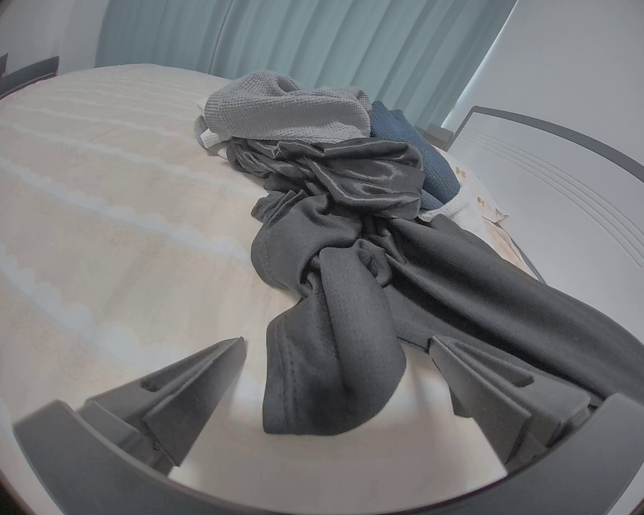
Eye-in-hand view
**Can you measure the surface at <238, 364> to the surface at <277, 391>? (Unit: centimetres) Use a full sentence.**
A straight line from the surface at <238, 364> to the surface at <277, 391> would be 2.1 cm long.

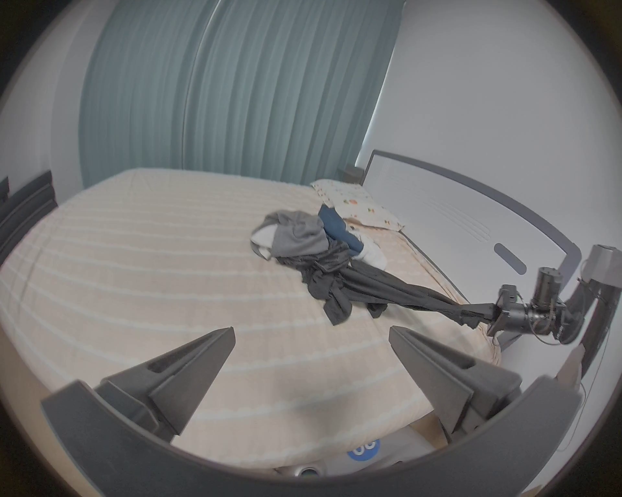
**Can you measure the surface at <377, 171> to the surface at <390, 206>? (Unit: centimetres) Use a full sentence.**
A straight line from the surface at <377, 171> to the surface at <390, 206> would be 35.1 cm long.

